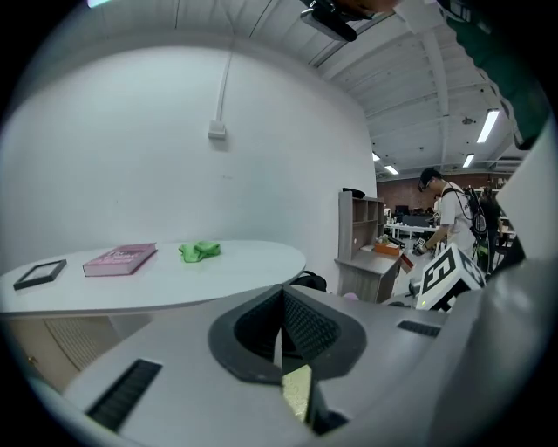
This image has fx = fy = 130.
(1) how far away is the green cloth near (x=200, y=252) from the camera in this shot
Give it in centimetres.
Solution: The camera is 33 centimetres from the green cloth near (x=200, y=252).
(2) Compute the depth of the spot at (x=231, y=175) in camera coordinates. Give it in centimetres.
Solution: Approximately 64 centimetres.
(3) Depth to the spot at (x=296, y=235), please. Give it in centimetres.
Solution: Maybe 86 centimetres.
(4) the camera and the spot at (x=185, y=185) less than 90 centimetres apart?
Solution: Yes
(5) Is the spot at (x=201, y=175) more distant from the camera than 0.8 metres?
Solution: No
